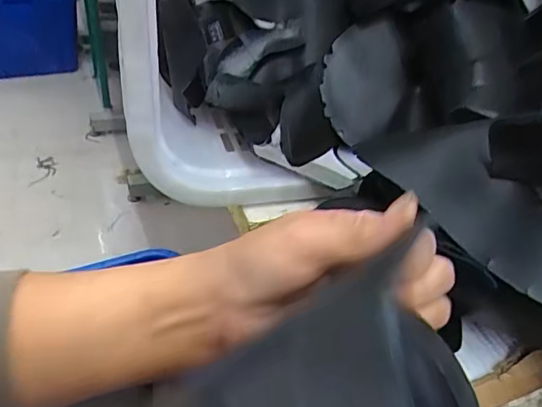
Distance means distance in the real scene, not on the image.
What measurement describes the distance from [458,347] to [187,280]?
0.917 feet

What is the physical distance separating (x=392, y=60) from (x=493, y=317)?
0.338m

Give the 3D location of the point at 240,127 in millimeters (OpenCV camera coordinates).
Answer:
(-37, -91, 627)

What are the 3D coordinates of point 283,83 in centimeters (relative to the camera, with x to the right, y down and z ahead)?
(1.5, -14.3, 62.3)

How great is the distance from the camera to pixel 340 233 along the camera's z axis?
0.254m

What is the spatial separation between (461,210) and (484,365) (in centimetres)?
15.2

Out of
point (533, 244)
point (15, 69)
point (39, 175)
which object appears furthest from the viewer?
point (15, 69)

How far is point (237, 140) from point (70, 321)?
441 millimetres

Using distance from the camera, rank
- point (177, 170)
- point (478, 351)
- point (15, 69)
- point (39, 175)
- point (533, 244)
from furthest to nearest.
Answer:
1. point (15, 69)
2. point (39, 175)
3. point (177, 170)
4. point (478, 351)
5. point (533, 244)

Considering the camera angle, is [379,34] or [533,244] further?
[379,34]

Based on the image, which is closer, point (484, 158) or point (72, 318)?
point (72, 318)

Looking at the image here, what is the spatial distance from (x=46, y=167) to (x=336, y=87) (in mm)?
1475

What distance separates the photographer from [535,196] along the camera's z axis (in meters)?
0.409

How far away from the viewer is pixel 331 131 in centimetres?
64.3

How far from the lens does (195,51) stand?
63.6 cm

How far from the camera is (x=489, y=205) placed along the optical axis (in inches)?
15.97

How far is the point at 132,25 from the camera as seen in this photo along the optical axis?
0.447 meters

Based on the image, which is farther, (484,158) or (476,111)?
(476,111)

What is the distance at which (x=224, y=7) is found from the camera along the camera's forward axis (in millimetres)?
644

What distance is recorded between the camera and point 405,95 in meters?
0.637

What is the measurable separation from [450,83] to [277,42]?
21.0 centimetres

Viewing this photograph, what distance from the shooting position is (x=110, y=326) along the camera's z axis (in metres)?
0.283

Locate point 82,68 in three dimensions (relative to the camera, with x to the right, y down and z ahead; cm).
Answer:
(-90.8, -64.8, 251.0)
